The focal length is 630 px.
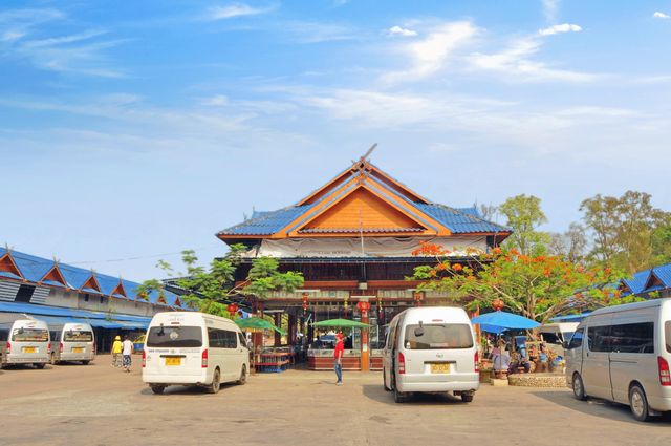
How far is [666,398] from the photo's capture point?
11.3 meters

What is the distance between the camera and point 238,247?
26797mm

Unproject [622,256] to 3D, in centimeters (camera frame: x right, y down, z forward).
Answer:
(2736, 320, 6041)

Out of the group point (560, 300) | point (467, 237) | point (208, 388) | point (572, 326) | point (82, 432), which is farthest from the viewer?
point (572, 326)

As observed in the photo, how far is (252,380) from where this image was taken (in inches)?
930

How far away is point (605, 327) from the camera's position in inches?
561

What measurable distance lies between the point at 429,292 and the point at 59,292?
28413mm

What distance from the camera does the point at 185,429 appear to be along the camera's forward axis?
35.5 ft

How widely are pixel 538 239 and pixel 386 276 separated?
24.1 meters

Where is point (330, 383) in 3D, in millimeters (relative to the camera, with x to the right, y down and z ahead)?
(-162, 5507, 21734)

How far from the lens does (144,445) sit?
9.30 meters

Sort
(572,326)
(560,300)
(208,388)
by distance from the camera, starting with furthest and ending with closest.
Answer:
1. (572,326)
2. (560,300)
3. (208,388)

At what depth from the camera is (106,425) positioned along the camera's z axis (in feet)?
37.0

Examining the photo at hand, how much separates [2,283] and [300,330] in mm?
18427

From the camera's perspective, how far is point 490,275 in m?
23.6

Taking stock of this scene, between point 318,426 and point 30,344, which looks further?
point 30,344

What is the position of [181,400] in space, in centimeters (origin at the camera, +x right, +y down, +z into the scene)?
(-384, 443, 1584)

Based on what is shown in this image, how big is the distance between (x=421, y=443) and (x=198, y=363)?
892 centimetres

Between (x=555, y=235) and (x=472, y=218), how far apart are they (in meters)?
38.9

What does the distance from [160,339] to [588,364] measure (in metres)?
10.9

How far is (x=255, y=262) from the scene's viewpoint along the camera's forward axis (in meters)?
26.4

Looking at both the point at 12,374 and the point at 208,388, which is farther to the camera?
the point at 12,374
